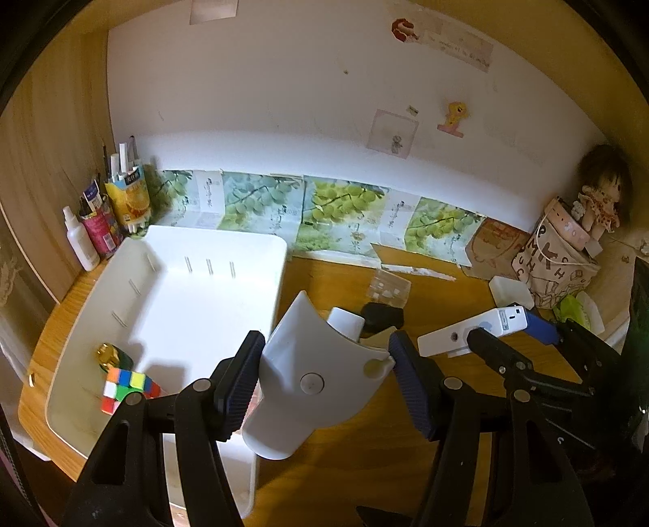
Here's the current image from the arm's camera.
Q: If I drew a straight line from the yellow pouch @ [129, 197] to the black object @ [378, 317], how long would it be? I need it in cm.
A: 47.2cm
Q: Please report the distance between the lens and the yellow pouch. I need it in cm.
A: 33.7cm
